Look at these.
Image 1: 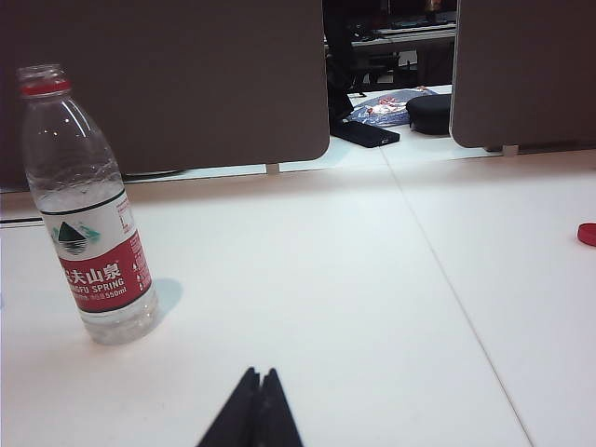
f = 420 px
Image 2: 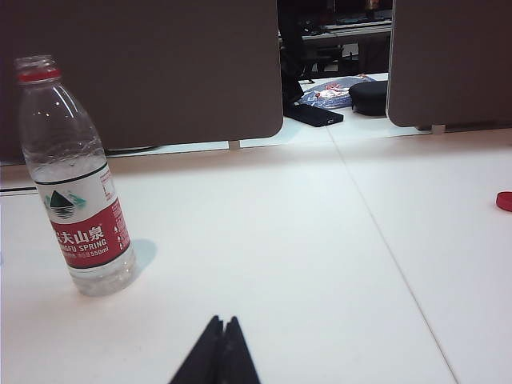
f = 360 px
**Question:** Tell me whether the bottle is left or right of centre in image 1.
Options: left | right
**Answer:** left

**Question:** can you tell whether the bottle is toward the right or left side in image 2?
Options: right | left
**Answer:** left

